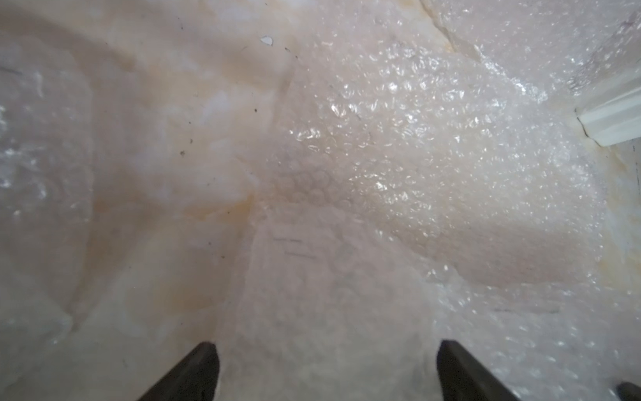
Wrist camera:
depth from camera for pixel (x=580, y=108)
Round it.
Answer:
27 centimeters.
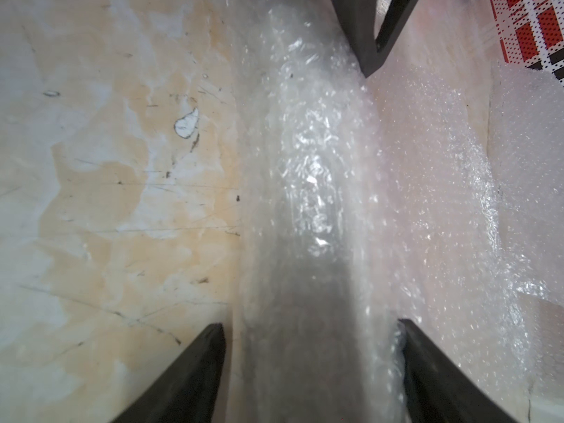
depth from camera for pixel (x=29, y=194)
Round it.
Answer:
9 centimeters.
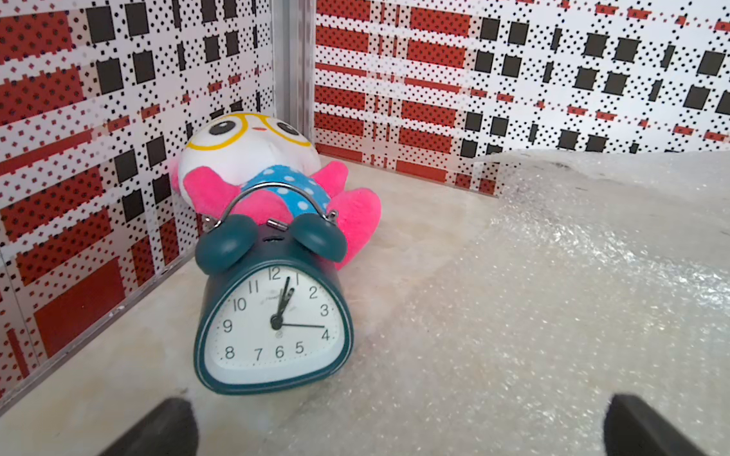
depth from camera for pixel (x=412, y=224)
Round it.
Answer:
44 centimeters.
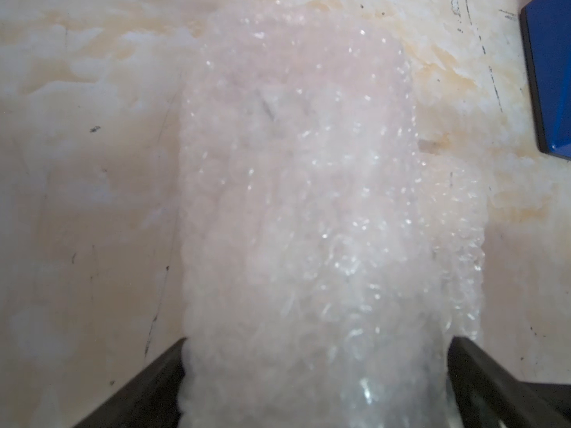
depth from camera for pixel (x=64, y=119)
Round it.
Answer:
13 centimeters.
